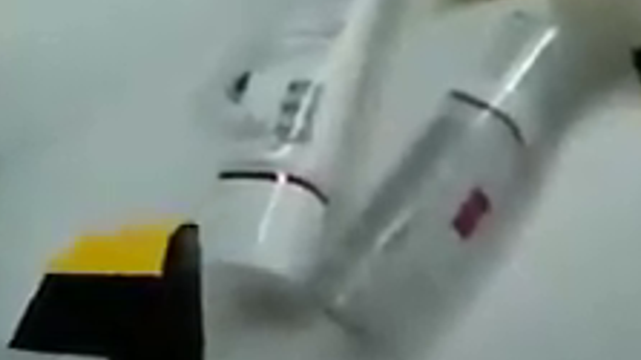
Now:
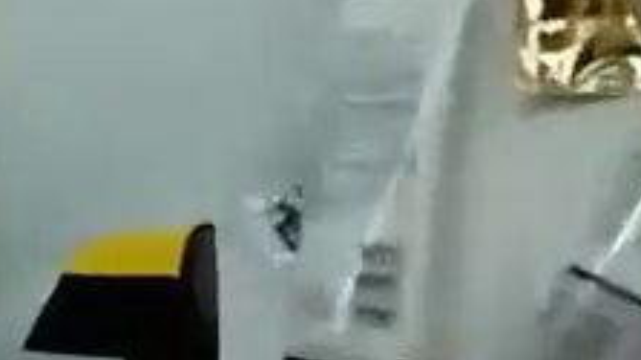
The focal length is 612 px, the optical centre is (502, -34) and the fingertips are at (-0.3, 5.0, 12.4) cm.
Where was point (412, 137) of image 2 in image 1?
[347, 15]
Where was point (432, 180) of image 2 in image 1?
[361, 56]
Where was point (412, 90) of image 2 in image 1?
out of view
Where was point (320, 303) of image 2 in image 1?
[251, 128]
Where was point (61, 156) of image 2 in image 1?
[64, 80]
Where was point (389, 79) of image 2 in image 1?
out of view
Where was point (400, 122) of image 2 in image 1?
[339, 3]
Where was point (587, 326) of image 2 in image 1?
[466, 142]
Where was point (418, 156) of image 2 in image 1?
[349, 31]
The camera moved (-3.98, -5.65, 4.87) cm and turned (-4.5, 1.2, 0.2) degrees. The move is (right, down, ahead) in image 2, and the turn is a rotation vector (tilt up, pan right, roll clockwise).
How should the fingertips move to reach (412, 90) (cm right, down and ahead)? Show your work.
Same point in image 1: out of view, so can't triangulate
Depth by eye ~ 20.9 cm
Right of the camera = (x - centre x) * depth / focal length = (412 - 502) * 20.9 / 612 = -3.1 cm
Down from the camera = (y - centre y) * depth / focal length = (90 - (-34)) * 20.9 / 612 = 4.2 cm
Offset = (right, down, depth) - fingertips = (-3.1, 4.2, 20.9) - (-0.3, 5.0, 12.4) = (-2.8, -0.8, 8.5) cm
Between the fingers? no
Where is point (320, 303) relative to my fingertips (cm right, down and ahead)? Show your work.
Same point in image 1: (251, 128)
Lens distortion: too large to triangulate
Depth by eye ~ 15.4 cm
Right of the camera ~ -5.3 cm
Down from the camera ~ 9.9 cm
Offset = (right, down, depth) - fingertips = (-5.3, 9.9, 15.4) - (-0.3, 5.0, 12.4) = (-5.0, 4.9, 3.0) cm
Between the fingers? no
